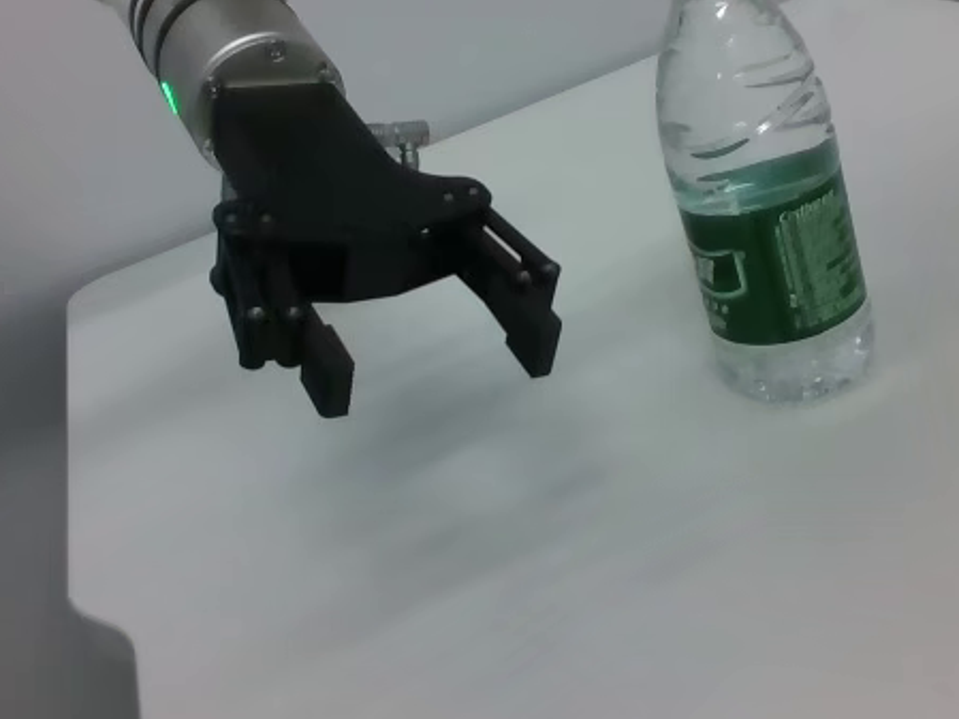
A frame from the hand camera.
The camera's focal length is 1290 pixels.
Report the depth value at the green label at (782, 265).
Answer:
about 17.8 in
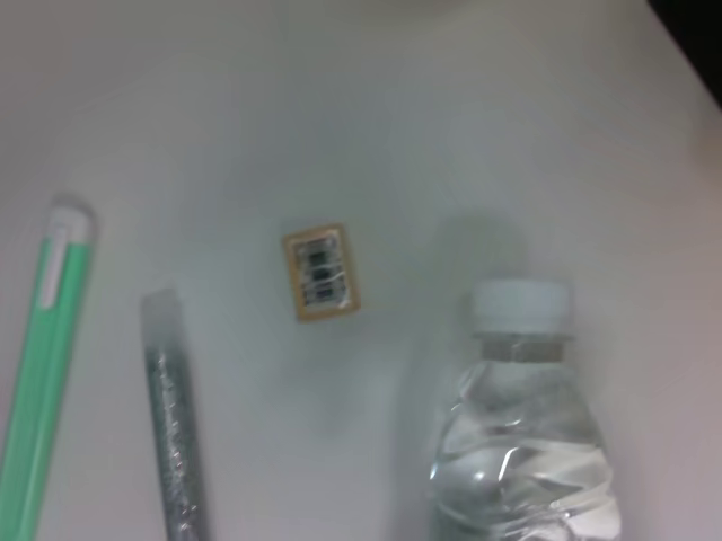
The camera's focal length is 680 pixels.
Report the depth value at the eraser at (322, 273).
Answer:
about 9.9 in
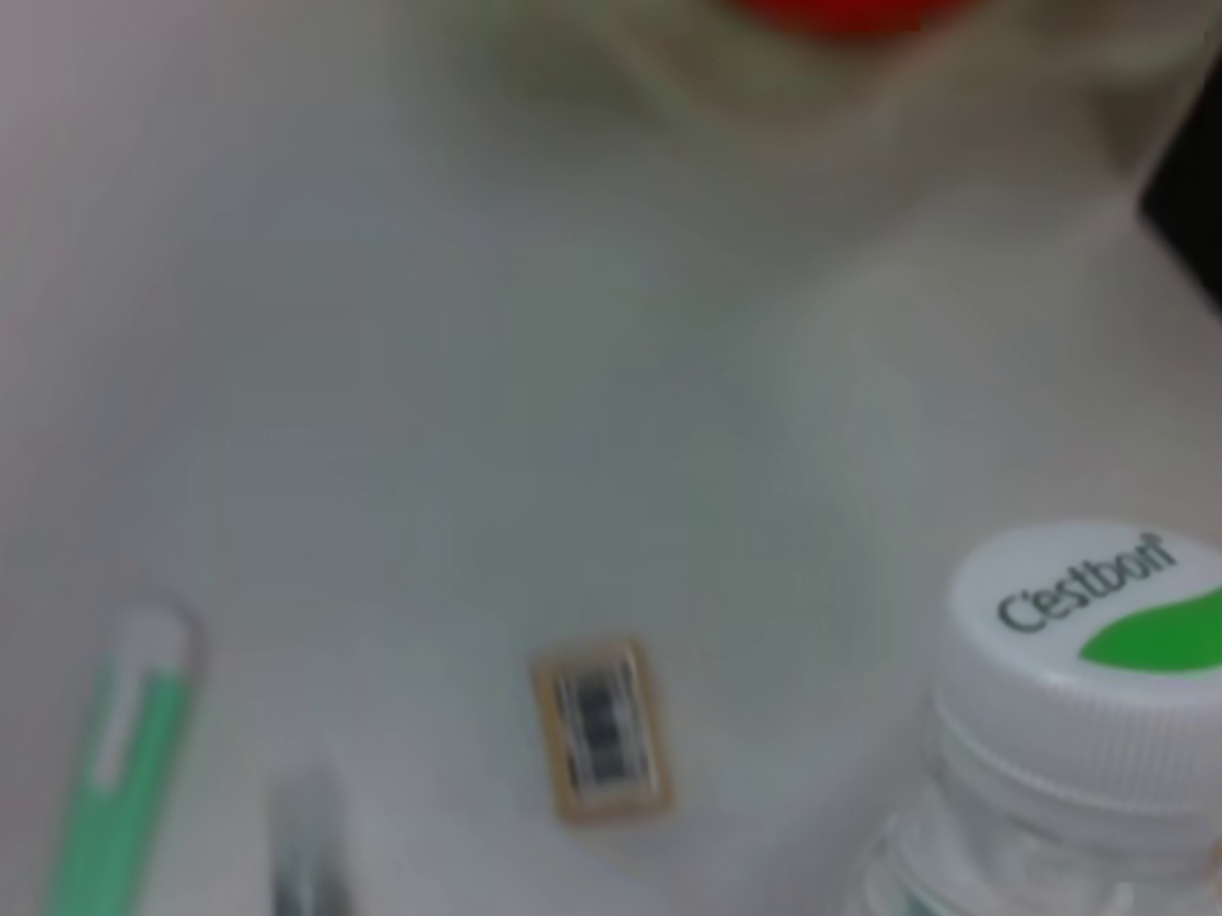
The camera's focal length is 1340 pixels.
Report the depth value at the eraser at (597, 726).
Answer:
about 10.6 in
